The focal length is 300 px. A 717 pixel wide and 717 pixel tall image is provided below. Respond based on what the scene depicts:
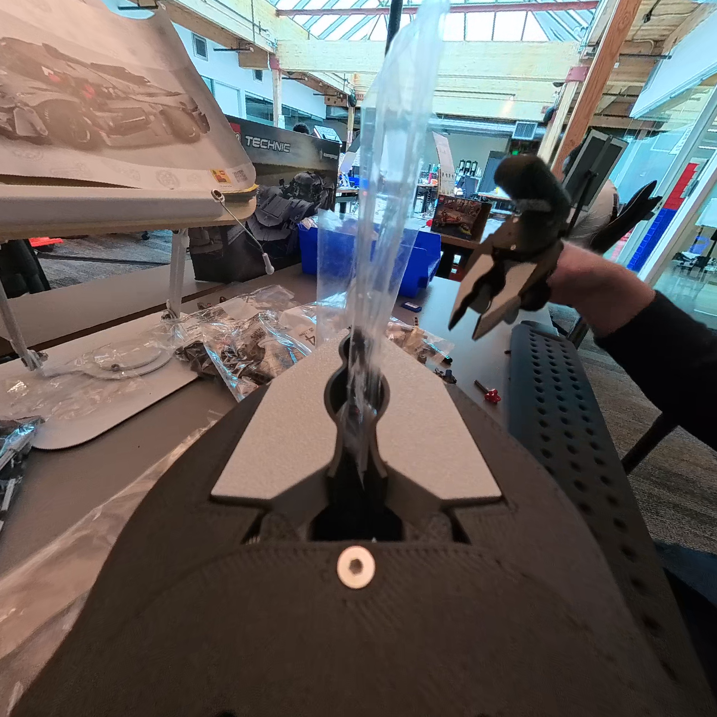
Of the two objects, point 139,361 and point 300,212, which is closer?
point 139,361

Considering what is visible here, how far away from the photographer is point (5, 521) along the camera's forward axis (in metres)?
0.19

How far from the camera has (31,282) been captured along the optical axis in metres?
0.97

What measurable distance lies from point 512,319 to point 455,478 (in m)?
0.35

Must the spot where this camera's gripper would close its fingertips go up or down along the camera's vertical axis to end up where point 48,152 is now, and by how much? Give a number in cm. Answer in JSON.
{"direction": "up", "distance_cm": 12.8}

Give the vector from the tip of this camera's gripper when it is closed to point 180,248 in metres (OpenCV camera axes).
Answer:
(-0.195, -0.105, 0.178)

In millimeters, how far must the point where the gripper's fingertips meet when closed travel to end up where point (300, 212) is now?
635

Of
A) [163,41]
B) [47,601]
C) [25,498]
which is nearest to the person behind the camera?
[47,601]

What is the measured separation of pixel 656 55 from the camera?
4522 mm

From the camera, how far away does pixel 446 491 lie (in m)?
0.07

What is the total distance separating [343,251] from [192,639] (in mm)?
333

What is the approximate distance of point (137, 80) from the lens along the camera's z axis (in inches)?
11.32

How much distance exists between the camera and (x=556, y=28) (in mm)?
4979

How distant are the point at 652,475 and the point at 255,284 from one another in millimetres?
1709

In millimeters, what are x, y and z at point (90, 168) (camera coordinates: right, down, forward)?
(-203, -144, 228)

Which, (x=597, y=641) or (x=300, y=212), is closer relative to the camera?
(x=597, y=641)

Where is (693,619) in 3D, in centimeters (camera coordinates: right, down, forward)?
(30.7, 23.9, 27.5)

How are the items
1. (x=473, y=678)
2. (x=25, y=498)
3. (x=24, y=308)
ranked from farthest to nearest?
(x=24, y=308) → (x=25, y=498) → (x=473, y=678)

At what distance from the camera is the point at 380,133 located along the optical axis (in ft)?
0.26

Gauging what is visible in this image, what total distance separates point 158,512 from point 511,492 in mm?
73

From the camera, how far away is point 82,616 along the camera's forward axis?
0.155 ft

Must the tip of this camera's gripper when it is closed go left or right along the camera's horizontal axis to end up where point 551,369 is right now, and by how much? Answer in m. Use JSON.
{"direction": "right", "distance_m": 0.260}

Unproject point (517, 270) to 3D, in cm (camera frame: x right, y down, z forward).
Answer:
(17.9, -9.8, 33.8)

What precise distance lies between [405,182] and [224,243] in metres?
0.55

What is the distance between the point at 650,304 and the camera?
0.35 metres

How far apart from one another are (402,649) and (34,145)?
0.34 meters
